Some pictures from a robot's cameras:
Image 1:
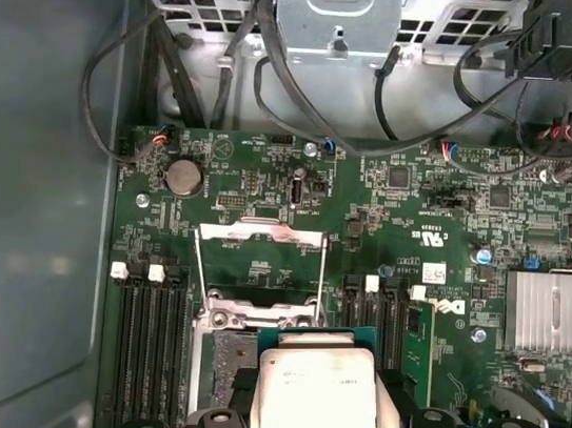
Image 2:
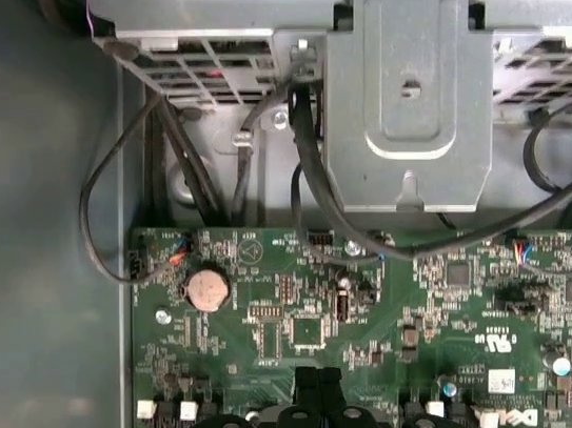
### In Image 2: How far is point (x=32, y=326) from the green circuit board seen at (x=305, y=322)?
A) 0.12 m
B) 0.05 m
A

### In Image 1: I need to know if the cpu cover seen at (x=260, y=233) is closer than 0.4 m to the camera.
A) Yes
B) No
A

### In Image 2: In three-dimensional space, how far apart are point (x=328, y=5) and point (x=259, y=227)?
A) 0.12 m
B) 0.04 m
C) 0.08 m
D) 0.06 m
A

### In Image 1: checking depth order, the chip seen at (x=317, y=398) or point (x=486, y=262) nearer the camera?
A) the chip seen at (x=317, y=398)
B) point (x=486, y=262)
A

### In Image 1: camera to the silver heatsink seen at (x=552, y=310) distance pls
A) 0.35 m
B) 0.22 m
B

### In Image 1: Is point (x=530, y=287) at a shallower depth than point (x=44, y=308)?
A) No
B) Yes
A

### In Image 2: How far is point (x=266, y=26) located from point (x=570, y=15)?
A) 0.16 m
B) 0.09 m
B

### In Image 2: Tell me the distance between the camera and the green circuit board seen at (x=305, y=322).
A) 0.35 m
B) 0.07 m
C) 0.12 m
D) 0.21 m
D

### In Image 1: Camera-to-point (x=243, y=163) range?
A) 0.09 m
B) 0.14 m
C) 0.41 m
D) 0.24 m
D

